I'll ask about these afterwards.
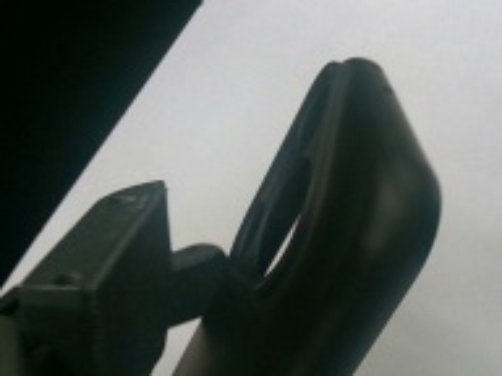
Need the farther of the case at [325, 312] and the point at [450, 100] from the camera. The point at [450, 100]
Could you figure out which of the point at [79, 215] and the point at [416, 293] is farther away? The point at [79, 215]
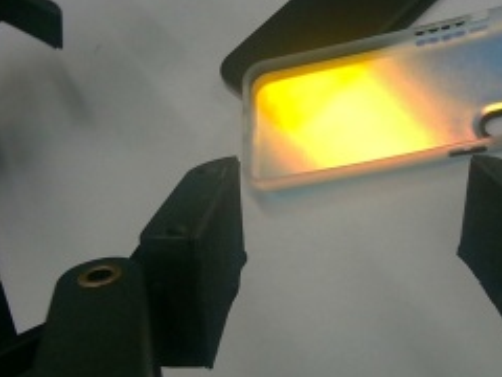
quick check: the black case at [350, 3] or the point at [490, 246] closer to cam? The point at [490, 246]
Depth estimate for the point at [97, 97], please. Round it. 34 centimetres
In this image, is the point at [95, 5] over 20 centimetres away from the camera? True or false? True
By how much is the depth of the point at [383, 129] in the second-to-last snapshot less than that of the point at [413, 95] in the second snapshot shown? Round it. 11 centimetres
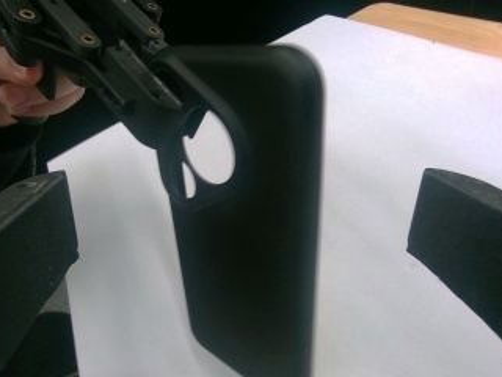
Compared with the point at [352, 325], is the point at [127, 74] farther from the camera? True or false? False
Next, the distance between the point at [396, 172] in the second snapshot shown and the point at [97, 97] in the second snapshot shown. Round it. 23 centimetres
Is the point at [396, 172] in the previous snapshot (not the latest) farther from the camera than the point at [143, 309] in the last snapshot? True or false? False
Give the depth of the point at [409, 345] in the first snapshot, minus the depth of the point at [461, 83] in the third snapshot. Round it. -14 centimetres
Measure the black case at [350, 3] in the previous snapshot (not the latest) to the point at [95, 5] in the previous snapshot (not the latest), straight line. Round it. 25 centimetres
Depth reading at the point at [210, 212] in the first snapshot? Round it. 37 centimetres
